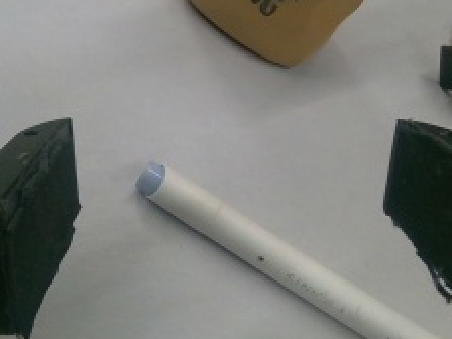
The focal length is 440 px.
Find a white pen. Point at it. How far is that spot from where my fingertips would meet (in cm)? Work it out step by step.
Where the fingertips would meet: pixel (226, 147), depth: about 11.2 cm
White pen: pixel (305, 283), depth: about 14.1 cm
Ahead = object depth - fingertip depth = 14.1 - 11.2 = 2.9 cm
Right of the fingertips: about 2.8 cm
Down from the fingertips: about 4.5 cm
Distance = sqrt(ahead^2 + right^2 + down^2) = sqrt(2.9^2 + 2.8^2 + 4.5^2) = 6.0 cm
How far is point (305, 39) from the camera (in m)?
0.195
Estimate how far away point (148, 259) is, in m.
0.139
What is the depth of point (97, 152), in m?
0.156
